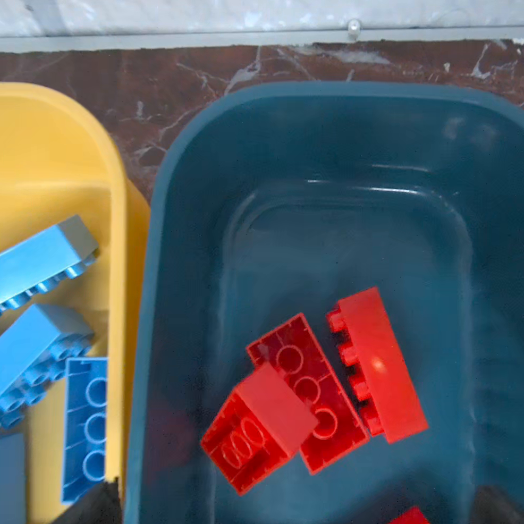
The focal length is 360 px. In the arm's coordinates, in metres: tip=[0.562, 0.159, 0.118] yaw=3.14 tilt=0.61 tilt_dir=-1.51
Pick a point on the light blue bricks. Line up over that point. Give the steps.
Light blue bricks: pixel (9, 361)
Going straight down, the gripper lands at: (292, 449)
Error right in the image ≈ -0.130 m
Error up in the image ≈ 0.033 m
Image right, in the arm's axes = (cos(yaw), sin(yaw)) = (cos(3.14), sin(3.14)) = (-1.000, 0.002)
Image up, in the arm's axes = (-sin(yaw), cos(yaw)) = (-0.002, -1.000)
Move = error right × image right + error up × image up = -0.130 × (-1.000, 0.002) + 0.033 × (-0.002, -1.000) = (0.130, -0.033) m
Target = tip + move = (0.562, 0.159) + (0.130, -0.033) = (0.692, 0.126) m
Distance to move = √(0.130² + (-0.033)²) = 0.134 m
Lined up already (within 0.02 m)? 0.134 ≥ 0.02, so no
